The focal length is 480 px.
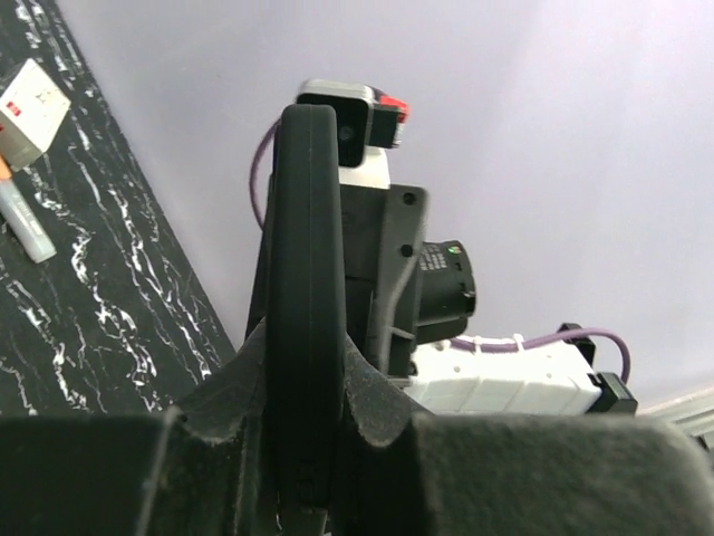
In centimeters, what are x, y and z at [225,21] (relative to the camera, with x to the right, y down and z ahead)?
(-18.4, -34.5, 66.1)

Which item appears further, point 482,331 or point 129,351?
point 482,331

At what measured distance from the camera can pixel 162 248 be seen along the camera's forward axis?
2.047 ft

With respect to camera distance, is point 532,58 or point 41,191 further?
point 532,58

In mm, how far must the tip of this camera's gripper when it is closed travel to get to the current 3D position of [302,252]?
65

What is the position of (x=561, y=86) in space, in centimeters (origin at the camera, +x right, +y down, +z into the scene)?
(27.3, -24.3, 67.5)

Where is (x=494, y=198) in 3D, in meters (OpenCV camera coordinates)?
(0.194, -0.099, 0.710)

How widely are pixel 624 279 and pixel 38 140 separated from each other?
29.99 inches

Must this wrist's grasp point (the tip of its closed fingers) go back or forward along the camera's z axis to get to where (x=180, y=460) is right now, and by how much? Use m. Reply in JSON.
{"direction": "back", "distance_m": 0.116}

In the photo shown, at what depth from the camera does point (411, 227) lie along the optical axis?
0.237 m

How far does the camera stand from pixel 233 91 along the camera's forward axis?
0.680 meters

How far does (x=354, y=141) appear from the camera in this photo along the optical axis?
0.267 m

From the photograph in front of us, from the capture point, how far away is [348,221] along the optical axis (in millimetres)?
254

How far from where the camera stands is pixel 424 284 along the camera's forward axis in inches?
12.69

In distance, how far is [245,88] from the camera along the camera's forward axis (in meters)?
0.680

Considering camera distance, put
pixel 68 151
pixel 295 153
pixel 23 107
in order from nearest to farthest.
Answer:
pixel 295 153 → pixel 23 107 → pixel 68 151

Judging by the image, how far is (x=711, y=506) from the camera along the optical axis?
0.034 m

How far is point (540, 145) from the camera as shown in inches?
27.26

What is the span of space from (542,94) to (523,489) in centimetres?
73.1

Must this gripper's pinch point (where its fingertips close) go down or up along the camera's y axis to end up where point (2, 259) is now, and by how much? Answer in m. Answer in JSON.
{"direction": "up", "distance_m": 0.026}

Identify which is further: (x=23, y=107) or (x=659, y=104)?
(x=659, y=104)

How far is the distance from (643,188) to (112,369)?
71.1cm

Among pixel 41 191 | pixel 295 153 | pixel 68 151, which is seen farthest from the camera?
pixel 68 151

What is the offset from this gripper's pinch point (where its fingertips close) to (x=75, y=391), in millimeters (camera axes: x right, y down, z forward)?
(-215, 83, 226)

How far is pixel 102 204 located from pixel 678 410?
2.812 ft

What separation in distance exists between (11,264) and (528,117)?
2.091 feet

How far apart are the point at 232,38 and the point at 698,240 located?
2.349ft
